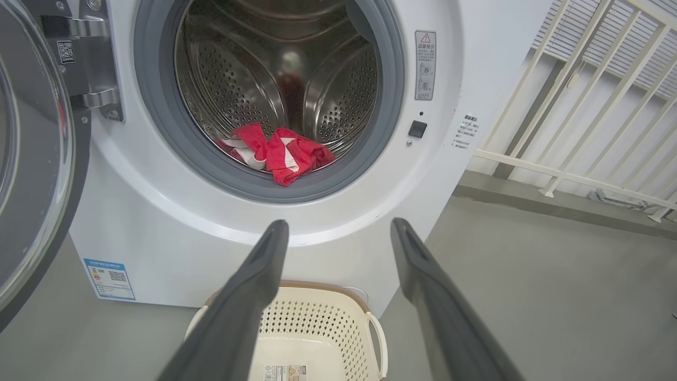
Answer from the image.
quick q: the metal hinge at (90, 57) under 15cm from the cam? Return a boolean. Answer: False
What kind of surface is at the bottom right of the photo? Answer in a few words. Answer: A plain grey floor
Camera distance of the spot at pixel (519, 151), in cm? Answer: 125cm
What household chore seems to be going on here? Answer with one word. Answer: Laundry
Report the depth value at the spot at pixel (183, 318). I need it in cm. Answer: 48cm
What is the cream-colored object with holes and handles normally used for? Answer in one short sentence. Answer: It is normally used for holding and carrying things such as clothes.
